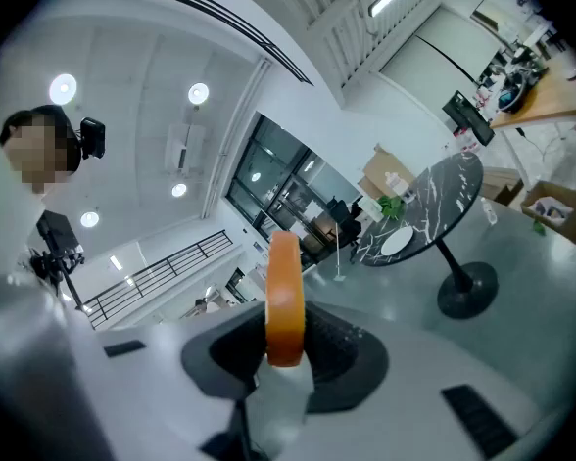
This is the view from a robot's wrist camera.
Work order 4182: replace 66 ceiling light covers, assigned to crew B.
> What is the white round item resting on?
It is resting on the round dark table with white marbling.
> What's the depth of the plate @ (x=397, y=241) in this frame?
0.5 m
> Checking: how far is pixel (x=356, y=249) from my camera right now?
2.8 m
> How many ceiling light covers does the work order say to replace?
66 covers
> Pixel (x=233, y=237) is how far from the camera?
5.8 m
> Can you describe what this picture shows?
A tilted wide-angle view of a bright indoor room shows a gripper with an orange object at its jaws, a round dark marbled table, cardboard boxes, and a person with a blurred face at the left.
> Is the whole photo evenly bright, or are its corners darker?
The corners are darker than the rest of the photo.
